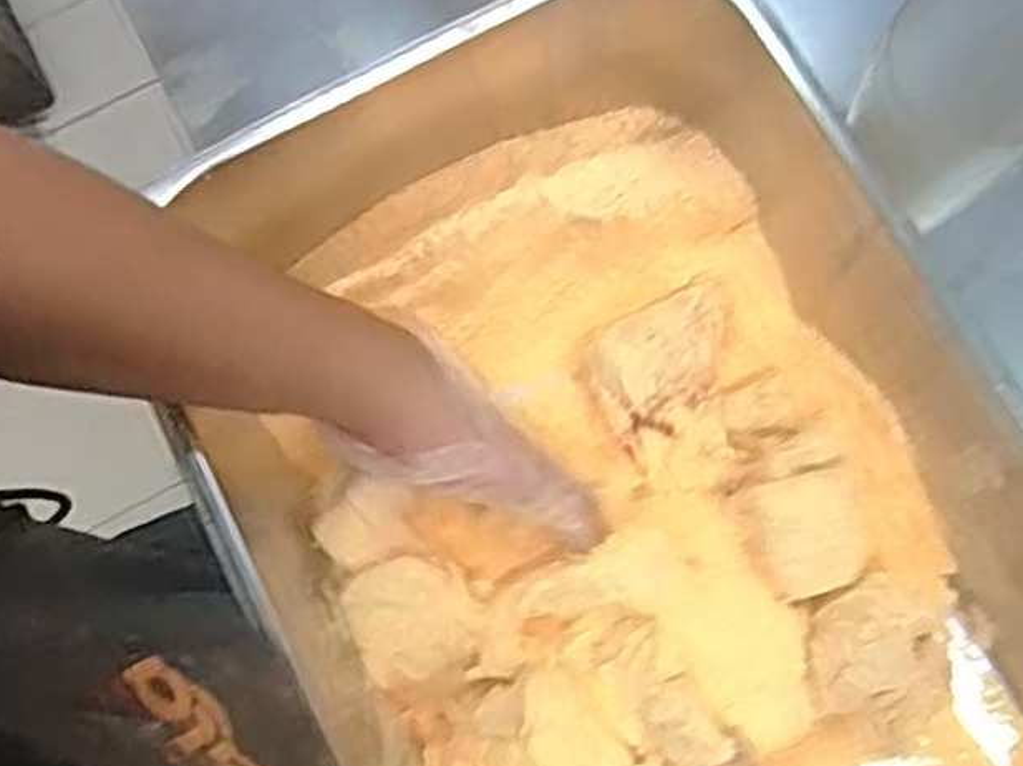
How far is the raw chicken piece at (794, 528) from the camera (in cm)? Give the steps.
Edges: (781, 478), (828, 595)
Real size ≈ 5.9 cm
Apparent size = √((828 - 781)² + (595 - 478)²) = 126 px
Focal length ≈ 990 px
Depth = focal length · real size / apparent size = 990 · 5.9 / 126 = 46.4 cm
